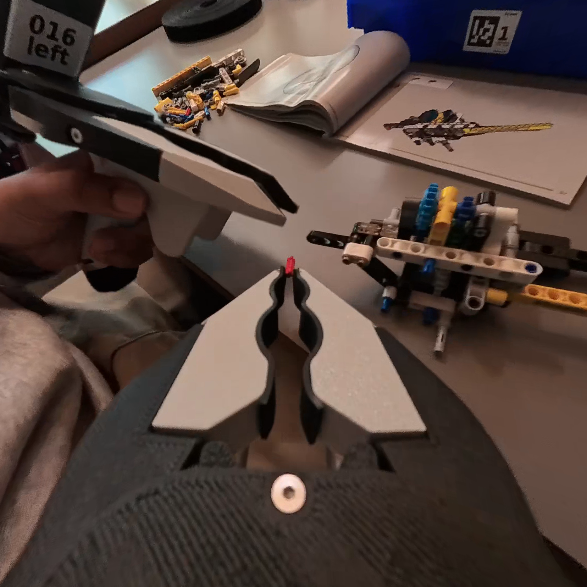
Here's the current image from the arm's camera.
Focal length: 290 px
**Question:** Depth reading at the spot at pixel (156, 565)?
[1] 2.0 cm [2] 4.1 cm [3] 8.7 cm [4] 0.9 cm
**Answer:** [2]

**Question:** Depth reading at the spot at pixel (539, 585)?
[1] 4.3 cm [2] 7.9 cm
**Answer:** [1]

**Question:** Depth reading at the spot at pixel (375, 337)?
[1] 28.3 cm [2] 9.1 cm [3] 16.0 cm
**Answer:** [2]

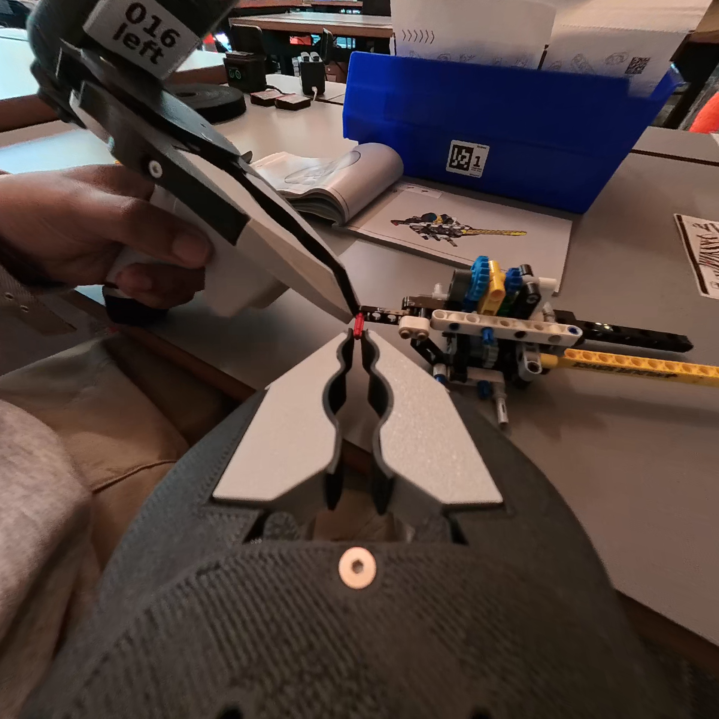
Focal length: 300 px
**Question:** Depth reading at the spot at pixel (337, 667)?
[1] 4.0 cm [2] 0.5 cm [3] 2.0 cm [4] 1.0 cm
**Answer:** [1]

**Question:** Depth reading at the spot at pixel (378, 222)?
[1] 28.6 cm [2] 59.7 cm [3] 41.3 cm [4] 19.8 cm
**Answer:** [1]

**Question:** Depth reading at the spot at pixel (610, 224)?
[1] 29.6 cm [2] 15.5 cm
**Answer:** [1]

